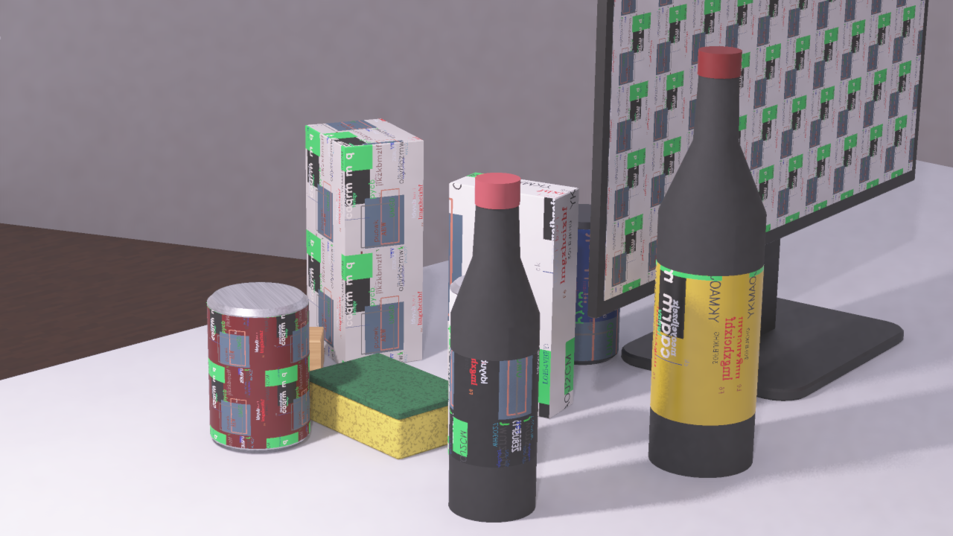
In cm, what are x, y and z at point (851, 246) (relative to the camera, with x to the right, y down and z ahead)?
(37.4, -2.2, 203.9)

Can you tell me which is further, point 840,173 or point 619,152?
point 840,173

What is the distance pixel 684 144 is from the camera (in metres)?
1.548

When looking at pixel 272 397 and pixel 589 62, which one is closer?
pixel 272 397

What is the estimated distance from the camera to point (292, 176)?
15.670ft

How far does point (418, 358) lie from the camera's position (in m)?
1.686

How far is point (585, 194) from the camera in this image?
4.537 meters

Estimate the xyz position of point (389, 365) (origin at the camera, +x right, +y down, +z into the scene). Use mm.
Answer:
(-66, 75, 1562)

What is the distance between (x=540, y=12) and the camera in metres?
4.460

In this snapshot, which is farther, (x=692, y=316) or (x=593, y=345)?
(x=593, y=345)

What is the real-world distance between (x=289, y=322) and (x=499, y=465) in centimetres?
20.3

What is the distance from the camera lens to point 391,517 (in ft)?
4.524

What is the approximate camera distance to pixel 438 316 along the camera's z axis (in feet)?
5.909

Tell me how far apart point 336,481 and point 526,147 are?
3.152 metres

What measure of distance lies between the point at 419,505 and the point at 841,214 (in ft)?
2.942

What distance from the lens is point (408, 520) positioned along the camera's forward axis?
1.375m

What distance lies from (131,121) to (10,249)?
419mm
